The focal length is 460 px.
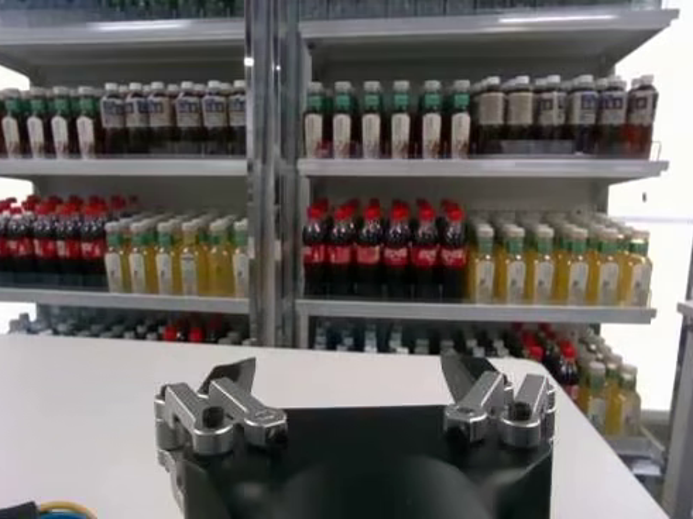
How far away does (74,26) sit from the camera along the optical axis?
118.8 cm

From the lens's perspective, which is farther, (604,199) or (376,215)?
(604,199)

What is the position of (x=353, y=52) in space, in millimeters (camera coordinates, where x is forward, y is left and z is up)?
(1279, -19, 571)

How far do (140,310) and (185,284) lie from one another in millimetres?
343

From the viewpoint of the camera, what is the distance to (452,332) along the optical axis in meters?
1.394

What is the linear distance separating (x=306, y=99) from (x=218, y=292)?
21.83 inches

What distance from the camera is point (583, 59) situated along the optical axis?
1369mm

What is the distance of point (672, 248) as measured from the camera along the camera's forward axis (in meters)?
1.559

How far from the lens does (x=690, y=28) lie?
144.6 centimetres

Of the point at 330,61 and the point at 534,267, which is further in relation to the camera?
the point at 330,61

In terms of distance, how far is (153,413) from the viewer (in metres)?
0.484

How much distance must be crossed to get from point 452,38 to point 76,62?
114.3 centimetres

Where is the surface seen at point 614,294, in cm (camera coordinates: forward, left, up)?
(112.9, -65.4, -8.5)

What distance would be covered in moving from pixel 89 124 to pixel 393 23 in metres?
0.838

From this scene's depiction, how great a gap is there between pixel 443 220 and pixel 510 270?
205mm

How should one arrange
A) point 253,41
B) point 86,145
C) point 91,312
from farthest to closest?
point 91,312
point 86,145
point 253,41

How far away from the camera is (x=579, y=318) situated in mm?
1122

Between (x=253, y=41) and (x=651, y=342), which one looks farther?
(x=651, y=342)

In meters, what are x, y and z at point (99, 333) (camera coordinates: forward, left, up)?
(1.374, 0.745, -0.224)

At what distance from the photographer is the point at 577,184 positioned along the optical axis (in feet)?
4.713

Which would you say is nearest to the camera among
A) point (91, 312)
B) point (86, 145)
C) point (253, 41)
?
point (253, 41)

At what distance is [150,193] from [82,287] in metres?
0.391

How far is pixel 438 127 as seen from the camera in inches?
45.28
